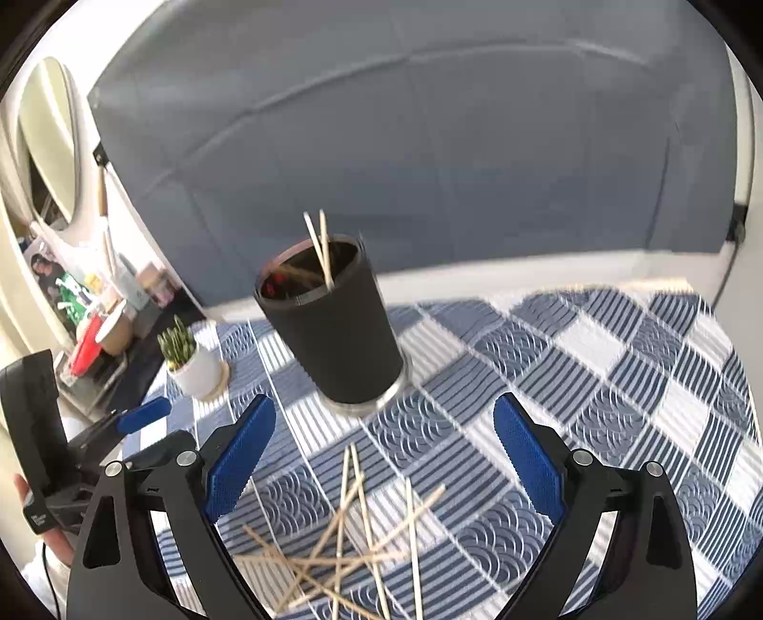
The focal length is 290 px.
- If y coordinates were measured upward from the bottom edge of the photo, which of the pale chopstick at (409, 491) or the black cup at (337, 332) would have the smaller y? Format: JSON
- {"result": "the pale chopstick"}
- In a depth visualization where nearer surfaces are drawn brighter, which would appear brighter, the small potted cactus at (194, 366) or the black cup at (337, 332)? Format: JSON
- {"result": "the black cup"}
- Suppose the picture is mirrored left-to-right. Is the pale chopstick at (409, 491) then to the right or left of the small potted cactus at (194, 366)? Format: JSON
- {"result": "left"}
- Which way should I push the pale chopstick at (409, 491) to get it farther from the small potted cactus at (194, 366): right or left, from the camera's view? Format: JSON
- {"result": "right"}
